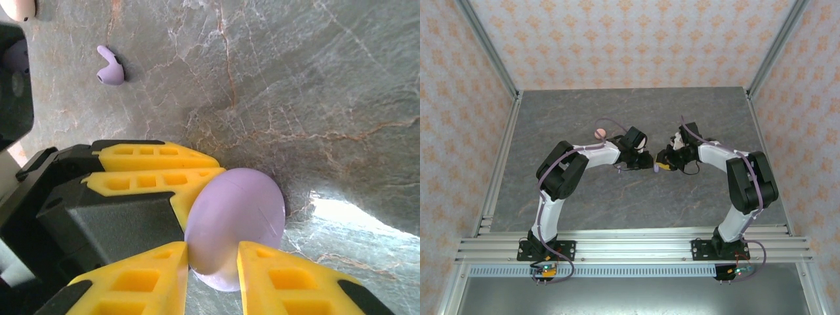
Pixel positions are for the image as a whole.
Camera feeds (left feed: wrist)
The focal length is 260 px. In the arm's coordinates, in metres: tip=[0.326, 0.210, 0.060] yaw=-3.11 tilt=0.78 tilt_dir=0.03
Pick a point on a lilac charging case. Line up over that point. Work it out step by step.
Lilac charging case: at (236, 220)
Where the gripper would land: (213, 251)
Gap right in the picture ≈ 0.002 m
Gap up in the picture ≈ 0.010 m
Picture right, in the arm's axes = (cos(yaw), sin(yaw)) = (cos(-3.11), sin(-3.11)) = (-1.000, -0.032)
Picture up, in the arm's axes = (-sin(yaw), cos(yaw)) = (0.032, -1.000)
Move = gap right × picture right + gap up × picture up = 0.002 × (-1.000, -0.032) + 0.010 × (0.032, -1.000) = (-0.002, -0.010) m
Target = tip + move = (0.326, 0.210) + (-0.002, -0.010) = (0.324, 0.200) m
Length of the move = √((-0.002)² + (-0.010)²) = 0.010 m
Lined up to begin with (within 0.02 m)? 0.010 < 0.02, so yes
